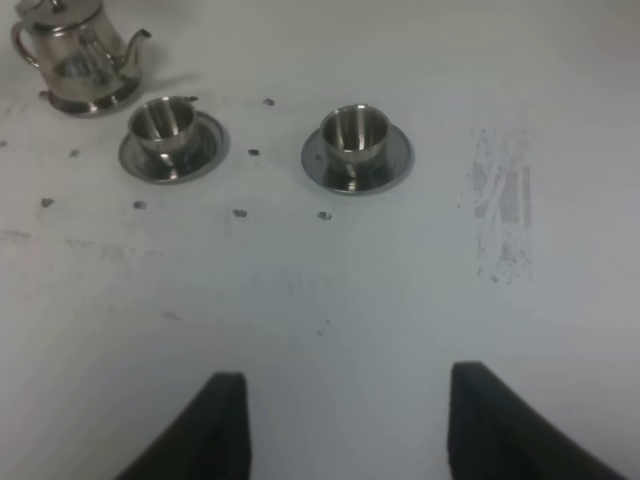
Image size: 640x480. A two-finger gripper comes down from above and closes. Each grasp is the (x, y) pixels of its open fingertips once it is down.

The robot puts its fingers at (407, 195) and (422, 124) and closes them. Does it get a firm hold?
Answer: No

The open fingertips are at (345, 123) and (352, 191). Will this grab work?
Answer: Yes

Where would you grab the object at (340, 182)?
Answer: [[305, 151], [408, 156]]

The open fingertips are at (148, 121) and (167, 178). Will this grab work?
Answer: Yes

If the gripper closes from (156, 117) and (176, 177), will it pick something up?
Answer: Yes

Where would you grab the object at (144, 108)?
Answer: [[123, 157], [217, 135]]

